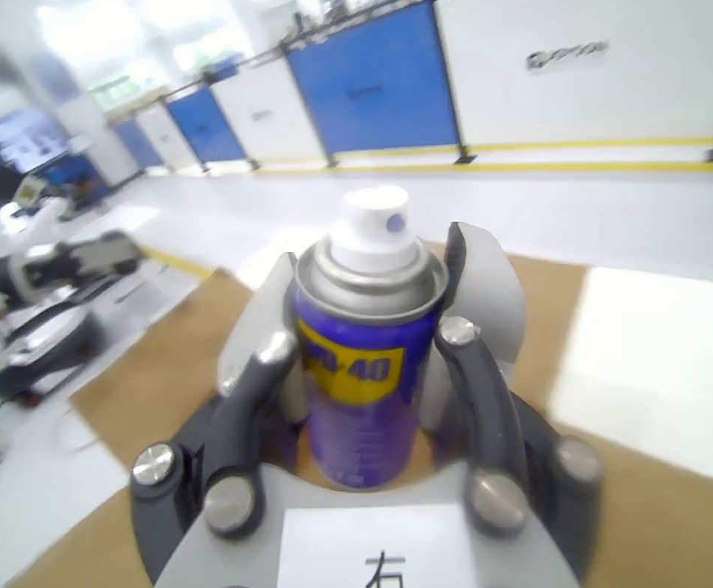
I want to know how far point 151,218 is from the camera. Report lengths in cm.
216cm
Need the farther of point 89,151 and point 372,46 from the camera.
Point 89,151
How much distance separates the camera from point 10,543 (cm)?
156cm
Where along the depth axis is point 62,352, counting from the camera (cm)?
219cm
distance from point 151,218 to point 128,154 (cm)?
480cm
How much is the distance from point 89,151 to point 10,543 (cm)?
577cm
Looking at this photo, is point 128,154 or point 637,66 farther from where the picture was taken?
Point 128,154
